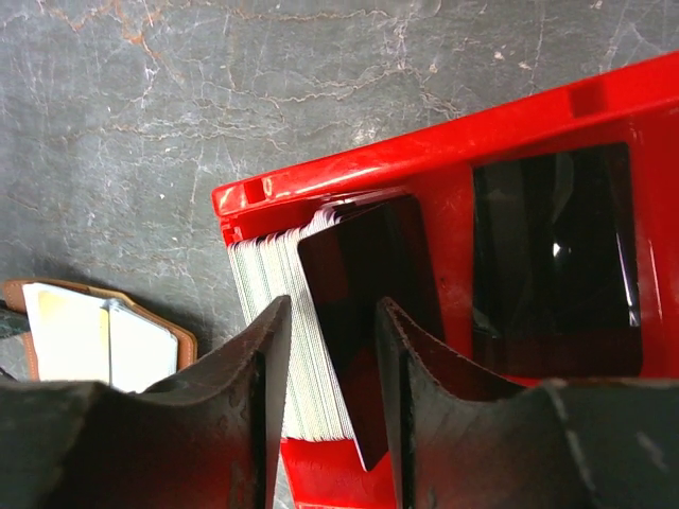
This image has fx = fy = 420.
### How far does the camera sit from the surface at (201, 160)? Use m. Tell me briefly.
The surface at (201, 160) sits 0.229m from the camera.

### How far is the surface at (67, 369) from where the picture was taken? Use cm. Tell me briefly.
From the lens, the surface at (67, 369) is about 28.7cm away.

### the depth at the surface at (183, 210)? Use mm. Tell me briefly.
From the viewpoint of this photo, the surface at (183, 210) is 241mm away.

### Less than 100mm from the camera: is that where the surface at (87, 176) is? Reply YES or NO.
NO

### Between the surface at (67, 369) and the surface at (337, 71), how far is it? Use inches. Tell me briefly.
The 3D distance between the surface at (337, 71) and the surface at (67, 369) comes to 10.6in.

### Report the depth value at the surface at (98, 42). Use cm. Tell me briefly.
The depth of the surface at (98, 42) is 24.1cm.

